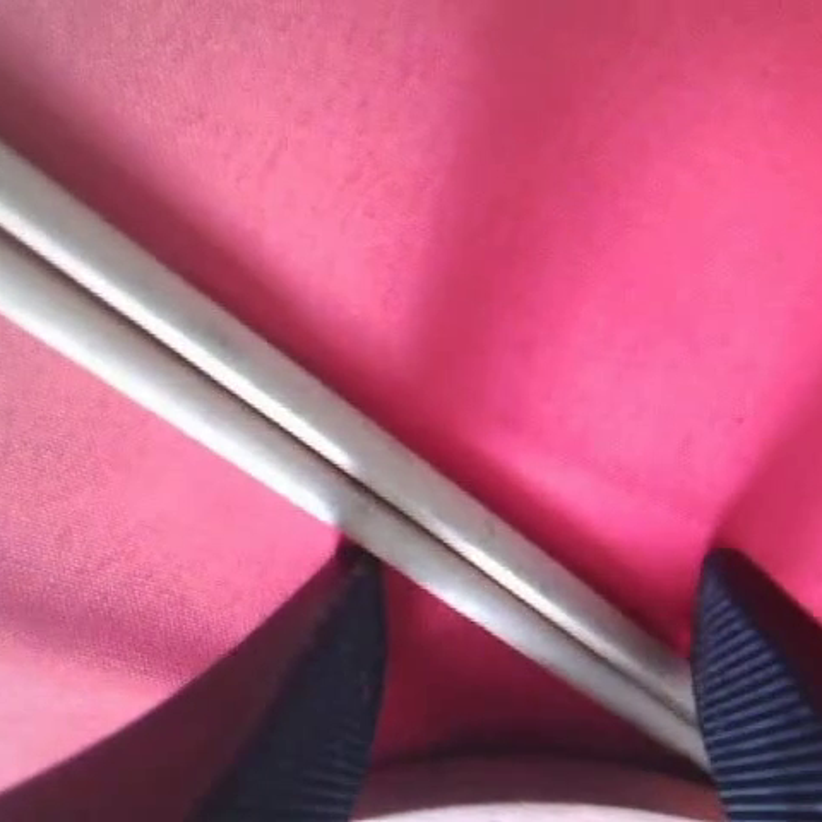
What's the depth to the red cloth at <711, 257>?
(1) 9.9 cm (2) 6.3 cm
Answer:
(1)
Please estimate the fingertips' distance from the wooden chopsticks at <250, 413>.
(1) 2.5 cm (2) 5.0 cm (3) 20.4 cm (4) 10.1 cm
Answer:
(2)
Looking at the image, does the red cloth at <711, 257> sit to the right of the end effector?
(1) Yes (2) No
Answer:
(1)
